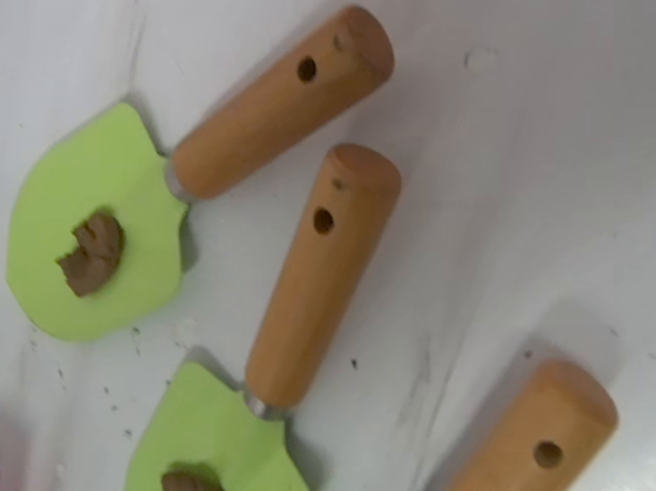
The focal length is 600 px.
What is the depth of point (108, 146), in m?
0.228
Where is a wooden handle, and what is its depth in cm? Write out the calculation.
Pixel: (335, 67)
Opposite edges: (259, 77), (306, 136)
Size in pixels = sqrt((306 - 259)^2 + (136 - 77)^2) = 75 px
Physical size: about 2.0 cm
Depth = focal length * physical size / size in pixels = 600 * 2.0 / 75 = 16.0 cm
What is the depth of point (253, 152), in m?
0.180
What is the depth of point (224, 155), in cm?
18.4
